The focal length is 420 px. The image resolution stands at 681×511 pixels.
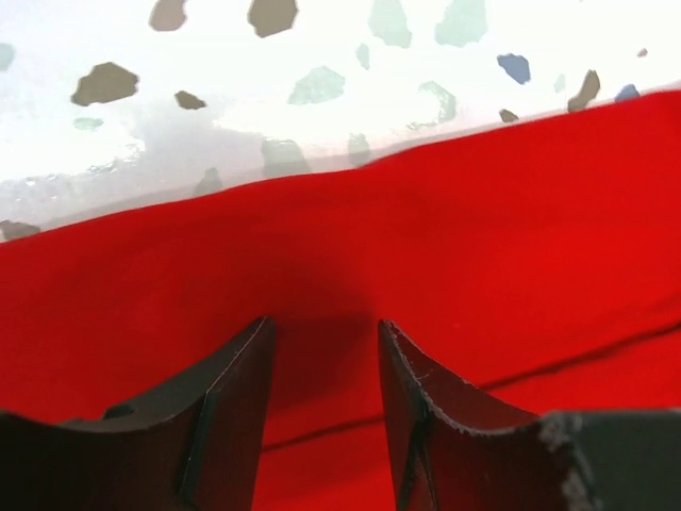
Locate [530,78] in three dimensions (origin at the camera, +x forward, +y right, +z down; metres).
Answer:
(0.160, 0.071, -0.070)

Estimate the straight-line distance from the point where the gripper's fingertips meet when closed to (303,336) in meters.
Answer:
0.009

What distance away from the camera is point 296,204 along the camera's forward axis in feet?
0.47

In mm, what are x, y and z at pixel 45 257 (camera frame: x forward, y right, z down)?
(125, -92, -1)

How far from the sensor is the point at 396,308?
6.21 inches

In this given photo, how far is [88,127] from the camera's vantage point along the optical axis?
12.5 cm

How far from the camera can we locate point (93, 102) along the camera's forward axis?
0.12 metres

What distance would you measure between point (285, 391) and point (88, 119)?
0.363ft

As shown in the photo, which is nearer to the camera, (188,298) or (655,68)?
(188,298)

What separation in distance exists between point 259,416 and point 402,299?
68 mm

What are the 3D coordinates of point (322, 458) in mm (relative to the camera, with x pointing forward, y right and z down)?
(161, -10, 78)

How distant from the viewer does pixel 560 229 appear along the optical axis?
6.68 inches

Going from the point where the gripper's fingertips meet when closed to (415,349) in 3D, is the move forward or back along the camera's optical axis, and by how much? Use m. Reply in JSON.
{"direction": "back", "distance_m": 0.039}

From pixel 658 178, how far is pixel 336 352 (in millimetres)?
157

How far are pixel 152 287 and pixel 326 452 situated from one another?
0.09 meters

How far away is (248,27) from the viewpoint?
0.13m

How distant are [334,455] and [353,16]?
6.31 inches

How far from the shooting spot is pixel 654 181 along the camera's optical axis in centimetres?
17.8

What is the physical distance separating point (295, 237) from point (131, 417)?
3.37 inches

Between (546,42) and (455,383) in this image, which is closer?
(455,383)

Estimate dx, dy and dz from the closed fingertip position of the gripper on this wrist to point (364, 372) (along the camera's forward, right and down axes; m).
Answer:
(0.012, 0.015, 0.019)

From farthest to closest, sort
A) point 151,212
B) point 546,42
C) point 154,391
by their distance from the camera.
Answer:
1. point 546,42
2. point 151,212
3. point 154,391

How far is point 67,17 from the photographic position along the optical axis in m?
0.12

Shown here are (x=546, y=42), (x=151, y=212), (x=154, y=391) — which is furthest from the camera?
(x=546, y=42)

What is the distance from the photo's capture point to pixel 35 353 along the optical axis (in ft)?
0.42

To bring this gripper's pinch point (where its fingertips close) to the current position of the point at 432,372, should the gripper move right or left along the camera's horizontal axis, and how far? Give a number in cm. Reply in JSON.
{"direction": "right", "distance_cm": 2.7}

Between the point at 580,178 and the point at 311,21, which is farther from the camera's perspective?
the point at 580,178
